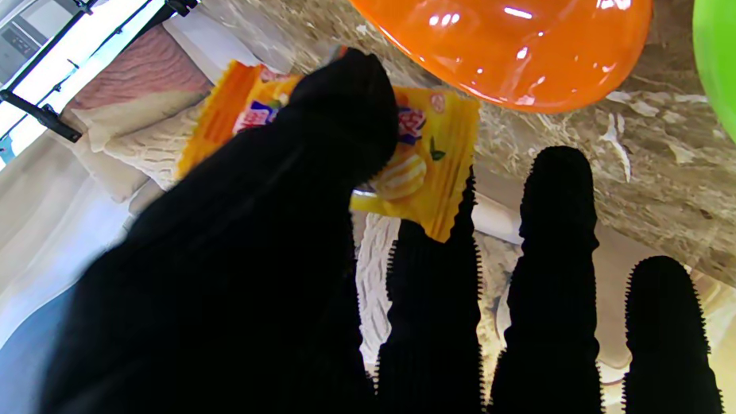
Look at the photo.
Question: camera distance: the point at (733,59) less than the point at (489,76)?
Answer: Yes.

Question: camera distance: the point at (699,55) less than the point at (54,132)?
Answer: Yes.

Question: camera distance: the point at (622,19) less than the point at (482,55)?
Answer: Yes.

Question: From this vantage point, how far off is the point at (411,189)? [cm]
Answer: Approximately 10.1cm.

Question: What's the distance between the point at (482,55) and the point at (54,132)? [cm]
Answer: Approximately 68.7cm.

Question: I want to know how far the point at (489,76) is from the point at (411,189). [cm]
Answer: Approximately 11.9cm.

